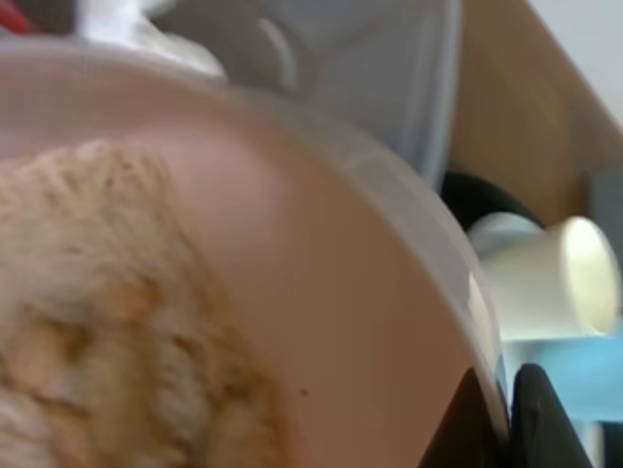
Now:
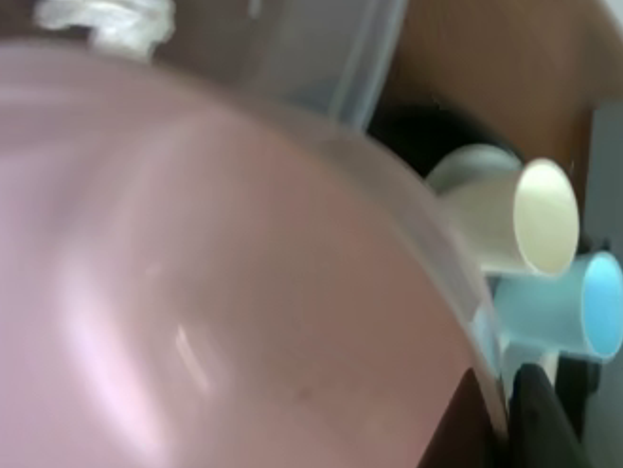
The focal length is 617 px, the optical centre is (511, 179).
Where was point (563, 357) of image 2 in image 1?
[607, 426]
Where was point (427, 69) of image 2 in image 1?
hidden
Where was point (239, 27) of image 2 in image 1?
[275, 98]
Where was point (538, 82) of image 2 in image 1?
[540, 154]
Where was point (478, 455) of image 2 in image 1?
on the gripper
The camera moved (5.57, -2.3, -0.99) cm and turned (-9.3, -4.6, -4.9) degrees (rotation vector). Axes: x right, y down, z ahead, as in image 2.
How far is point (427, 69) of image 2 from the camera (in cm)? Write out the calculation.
In image 1: hidden, so can't triangulate
Depth by eye ≈ 46.6 cm
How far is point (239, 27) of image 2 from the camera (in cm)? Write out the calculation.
In image 1: (275, 98)
Lens distortion: small
Without the rotation = (275, 98) rotated by (9.3, 4.6, 4.9) degrees = (335, -22)
Parallax in x = 335 - 239 = 96 px
Pixels from centre = 335 - 511 = -176 px
Depth = (focal length * move right - pixels from centre * move ahead) / parallax = (617 * 5.57 - (-176) * (-0.99)) / 96 = (3436.69 - 174.24) / 96 = 3262.45 / 96 = 34.0 cm
